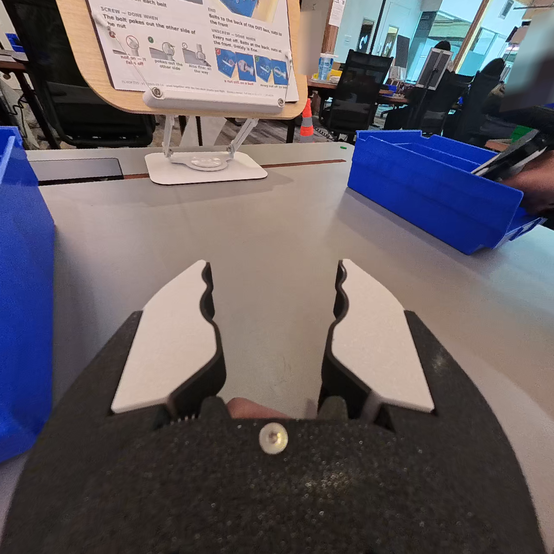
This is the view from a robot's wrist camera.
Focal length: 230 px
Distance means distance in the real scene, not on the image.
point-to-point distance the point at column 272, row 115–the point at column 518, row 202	37 cm.
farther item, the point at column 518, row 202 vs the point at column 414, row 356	The point at column 518, row 202.
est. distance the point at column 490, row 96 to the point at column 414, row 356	44 cm.
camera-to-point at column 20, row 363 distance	13 cm.
